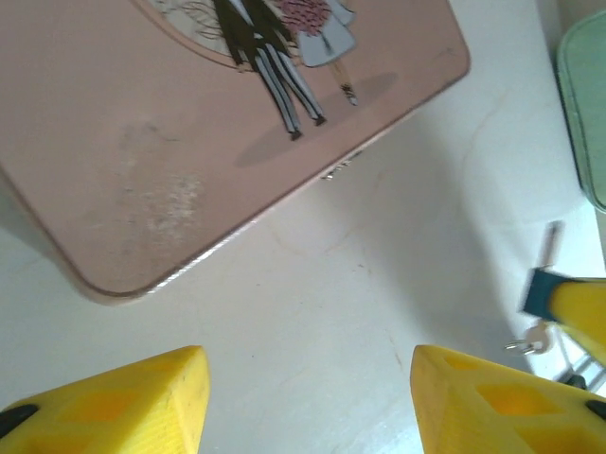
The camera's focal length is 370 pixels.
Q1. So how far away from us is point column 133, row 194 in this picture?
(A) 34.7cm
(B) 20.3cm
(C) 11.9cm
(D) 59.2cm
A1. C

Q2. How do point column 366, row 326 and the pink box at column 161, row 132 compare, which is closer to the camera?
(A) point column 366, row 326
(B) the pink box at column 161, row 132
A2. B

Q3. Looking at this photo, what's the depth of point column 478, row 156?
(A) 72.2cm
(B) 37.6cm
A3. B

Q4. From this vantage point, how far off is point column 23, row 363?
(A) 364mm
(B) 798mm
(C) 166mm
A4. C

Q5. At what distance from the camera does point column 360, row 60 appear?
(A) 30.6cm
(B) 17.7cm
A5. B

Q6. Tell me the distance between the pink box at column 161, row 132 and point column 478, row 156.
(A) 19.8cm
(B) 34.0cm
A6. B

